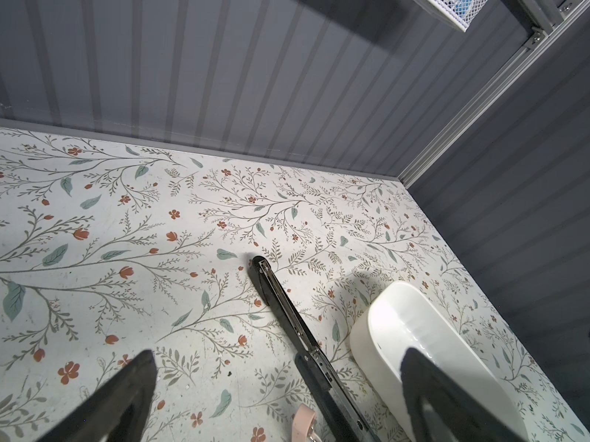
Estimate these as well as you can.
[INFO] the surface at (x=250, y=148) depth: 58.0 centimeters
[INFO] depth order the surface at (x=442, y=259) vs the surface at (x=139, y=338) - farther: the surface at (x=442, y=259)
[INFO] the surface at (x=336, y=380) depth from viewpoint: 31.5 centimeters
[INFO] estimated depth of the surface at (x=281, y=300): 34.5 centimeters
